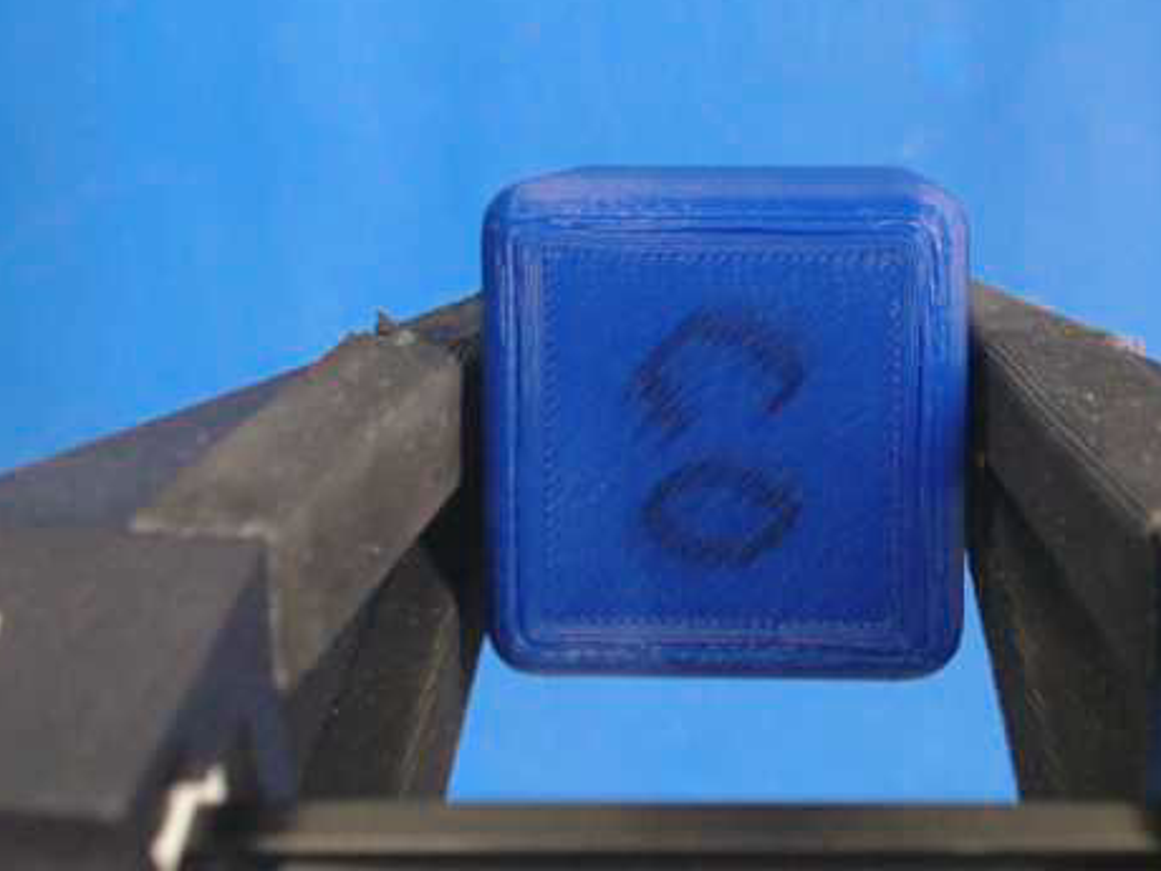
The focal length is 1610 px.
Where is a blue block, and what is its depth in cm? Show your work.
Location: (725, 420)
Endpoints: (725, 170), (725, 675)
Size in the image = 675 - 170 = 505 px
Physical size ≈ 4.1 cm
Depth = focal length * physical size / size in the image = 1610 * 4.1 / 505 = 13.1 cm
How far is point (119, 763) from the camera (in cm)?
8.7
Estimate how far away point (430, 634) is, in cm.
13.2
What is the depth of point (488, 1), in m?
0.36
